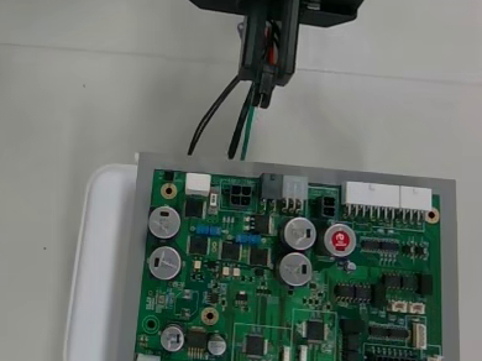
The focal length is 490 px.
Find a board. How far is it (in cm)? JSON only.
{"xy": [234, 328], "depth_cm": 27.2}
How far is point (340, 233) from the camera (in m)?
0.265
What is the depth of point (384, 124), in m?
0.451
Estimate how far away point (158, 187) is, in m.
0.288
